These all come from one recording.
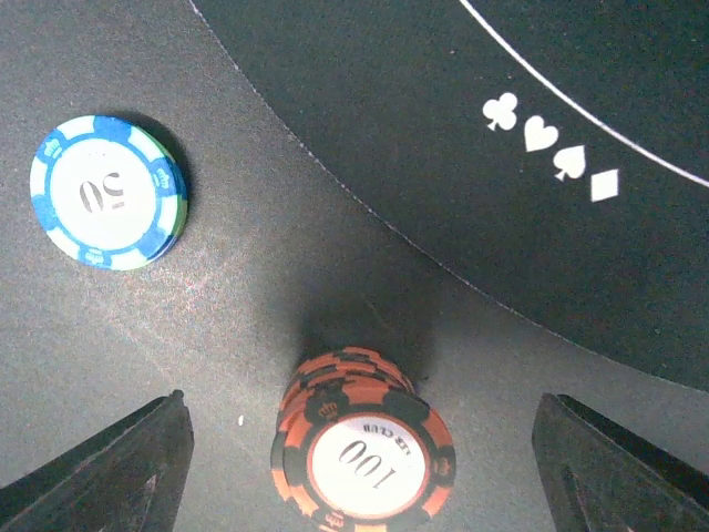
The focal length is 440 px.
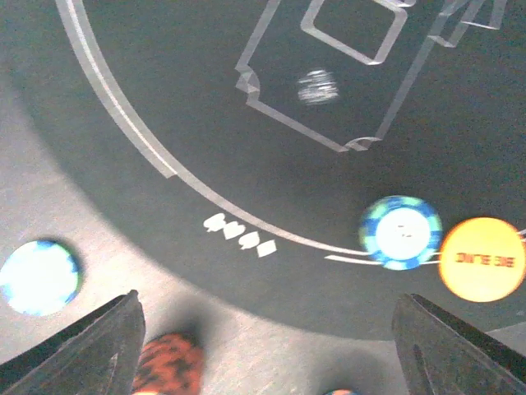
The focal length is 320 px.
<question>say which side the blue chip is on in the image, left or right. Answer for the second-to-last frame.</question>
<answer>left</answer>
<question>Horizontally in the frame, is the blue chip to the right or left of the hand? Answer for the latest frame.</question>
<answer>right</answer>
